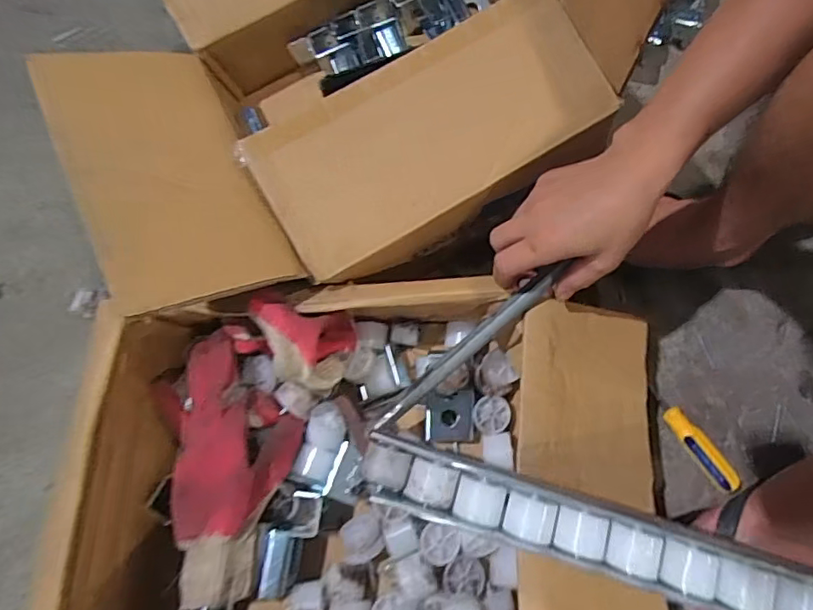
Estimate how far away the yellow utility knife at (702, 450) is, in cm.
50.9
